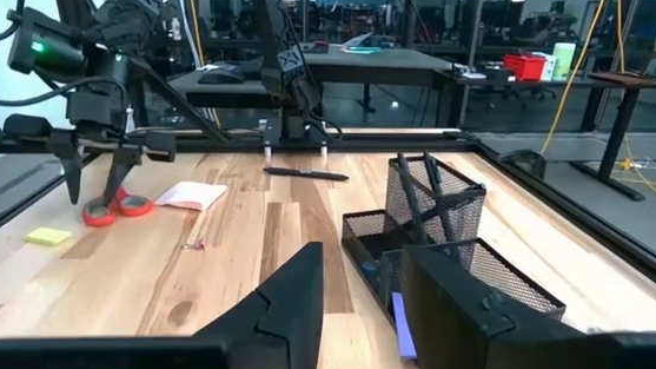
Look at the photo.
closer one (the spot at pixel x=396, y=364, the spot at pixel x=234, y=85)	the spot at pixel x=396, y=364
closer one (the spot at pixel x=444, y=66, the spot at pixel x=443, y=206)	the spot at pixel x=443, y=206
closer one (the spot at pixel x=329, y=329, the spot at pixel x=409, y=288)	the spot at pixel x=409, y=288
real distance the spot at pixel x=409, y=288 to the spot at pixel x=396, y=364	231 mm
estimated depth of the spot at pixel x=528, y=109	3864 mm
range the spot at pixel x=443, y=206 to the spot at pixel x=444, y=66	813 mm
